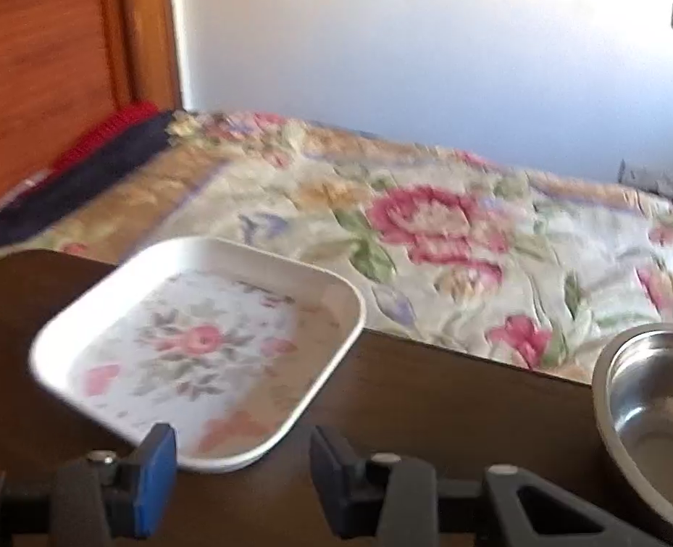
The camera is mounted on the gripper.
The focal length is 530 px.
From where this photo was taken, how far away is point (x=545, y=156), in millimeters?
1807mm
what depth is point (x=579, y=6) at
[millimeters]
1488mm
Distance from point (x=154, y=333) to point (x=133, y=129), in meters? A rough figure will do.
0.92m
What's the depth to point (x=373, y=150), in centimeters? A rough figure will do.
123cm
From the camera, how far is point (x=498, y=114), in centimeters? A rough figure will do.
179cm
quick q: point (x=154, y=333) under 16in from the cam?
yes
